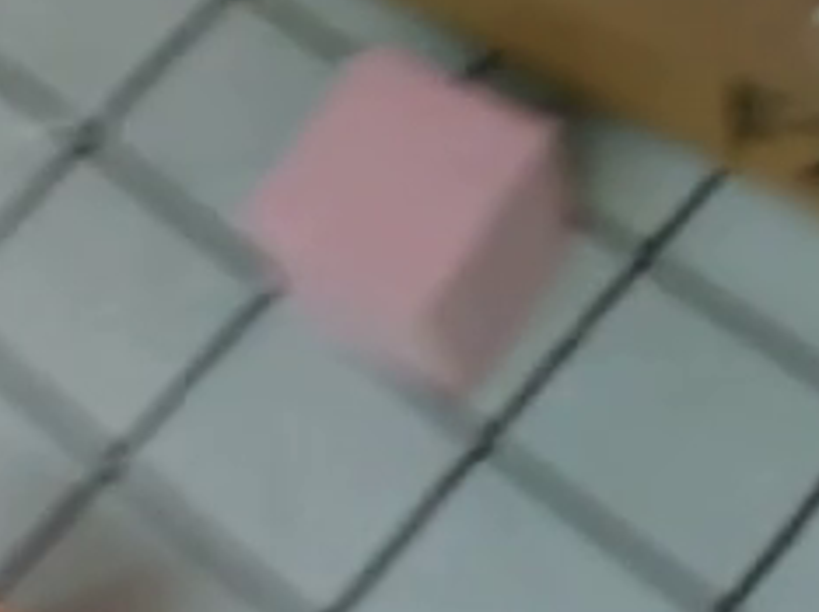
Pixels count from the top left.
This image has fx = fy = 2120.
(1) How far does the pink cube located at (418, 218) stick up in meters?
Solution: about 0.033m
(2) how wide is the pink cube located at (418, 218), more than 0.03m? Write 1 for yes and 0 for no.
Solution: 1
